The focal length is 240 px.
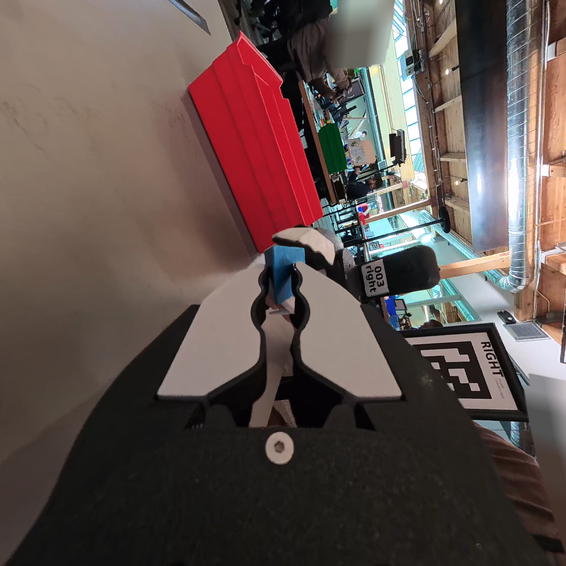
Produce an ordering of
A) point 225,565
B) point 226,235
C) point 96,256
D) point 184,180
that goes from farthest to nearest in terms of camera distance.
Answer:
1. point 226,235
2. point 184,180
3. point 96,256
4. point 225,565

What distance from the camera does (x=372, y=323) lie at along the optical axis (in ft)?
0.281

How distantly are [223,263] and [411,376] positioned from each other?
294 mm

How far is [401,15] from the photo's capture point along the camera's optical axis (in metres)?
4.925

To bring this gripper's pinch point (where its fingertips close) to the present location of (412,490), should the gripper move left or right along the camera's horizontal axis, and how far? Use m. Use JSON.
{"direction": "right", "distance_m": 0.025}

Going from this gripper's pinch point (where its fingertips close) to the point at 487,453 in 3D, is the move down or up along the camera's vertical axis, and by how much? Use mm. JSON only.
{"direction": "down", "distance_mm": 47}

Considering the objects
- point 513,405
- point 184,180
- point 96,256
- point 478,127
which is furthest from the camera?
point 478,127

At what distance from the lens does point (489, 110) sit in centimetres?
311.0

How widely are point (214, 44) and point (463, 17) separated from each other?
4.315 metres

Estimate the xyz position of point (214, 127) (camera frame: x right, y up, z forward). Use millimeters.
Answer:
(-101, 231, 352)

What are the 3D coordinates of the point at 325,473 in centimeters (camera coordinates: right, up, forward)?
(0.8, -3.6, 4.5)

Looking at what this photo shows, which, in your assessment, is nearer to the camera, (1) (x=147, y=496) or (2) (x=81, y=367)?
(1) (x=147, y=496)

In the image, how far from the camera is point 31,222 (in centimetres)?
15.0

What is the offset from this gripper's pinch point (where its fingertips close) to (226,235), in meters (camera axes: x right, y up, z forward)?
(-0.083, 0.061, 0.208)

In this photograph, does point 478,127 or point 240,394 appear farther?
point 478,127

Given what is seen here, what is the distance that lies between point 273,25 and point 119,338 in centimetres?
502.5

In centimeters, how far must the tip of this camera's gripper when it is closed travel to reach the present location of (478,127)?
463.3

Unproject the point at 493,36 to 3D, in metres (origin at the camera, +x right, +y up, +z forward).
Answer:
(2.447, 2.857, 2.755)

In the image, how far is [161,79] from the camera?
29.8 cm

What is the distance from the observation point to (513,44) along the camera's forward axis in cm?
246.8

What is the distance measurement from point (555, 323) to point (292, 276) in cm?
577.9

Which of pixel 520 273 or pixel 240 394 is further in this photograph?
pixel 520 273

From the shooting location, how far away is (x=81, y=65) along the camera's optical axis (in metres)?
0.204

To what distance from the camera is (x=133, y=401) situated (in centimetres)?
6.1

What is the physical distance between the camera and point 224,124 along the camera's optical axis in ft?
1.135

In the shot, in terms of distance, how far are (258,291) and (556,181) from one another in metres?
4.843

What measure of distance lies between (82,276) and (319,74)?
240.2 cm
